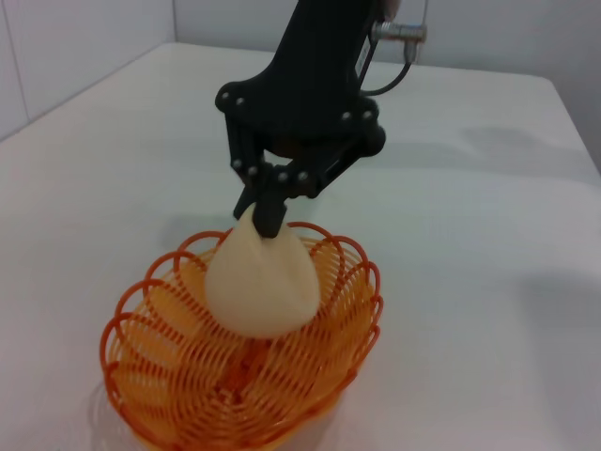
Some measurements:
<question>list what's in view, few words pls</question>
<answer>black gripper, pale rounded object, orange basket, white table</answer>
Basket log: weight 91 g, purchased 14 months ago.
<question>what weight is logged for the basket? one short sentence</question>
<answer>The basket's logged weight is 91 g.</answer>
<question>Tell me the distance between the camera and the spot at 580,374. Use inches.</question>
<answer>Roughly 13.5 in.</answer>
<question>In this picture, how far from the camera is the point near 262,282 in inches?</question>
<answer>Roughly 10.1 in.</answer>
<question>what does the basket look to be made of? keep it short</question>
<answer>woven plastic or wicker</answer>
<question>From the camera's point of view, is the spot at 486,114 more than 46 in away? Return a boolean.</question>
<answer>False</answer>
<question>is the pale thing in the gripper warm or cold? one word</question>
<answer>Unknown</answer>
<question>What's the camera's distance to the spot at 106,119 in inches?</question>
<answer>Roughly 25.1 in.</answer>
